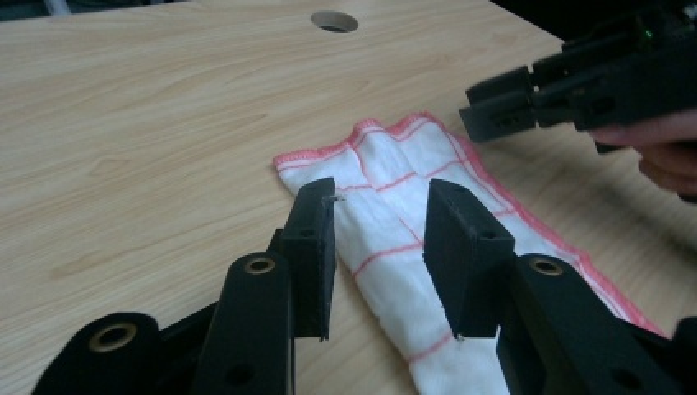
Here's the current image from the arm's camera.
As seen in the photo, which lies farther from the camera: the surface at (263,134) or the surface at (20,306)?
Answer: The surface at (263,134).
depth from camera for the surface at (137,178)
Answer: 202 mm.
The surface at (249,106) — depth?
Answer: 259 mm.
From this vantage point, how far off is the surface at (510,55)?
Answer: 381 mm.
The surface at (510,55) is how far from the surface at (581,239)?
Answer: 240 mm.
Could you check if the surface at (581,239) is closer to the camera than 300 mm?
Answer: Yes.
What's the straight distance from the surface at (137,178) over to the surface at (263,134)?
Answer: 81 mm.
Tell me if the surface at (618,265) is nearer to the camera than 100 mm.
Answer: No.
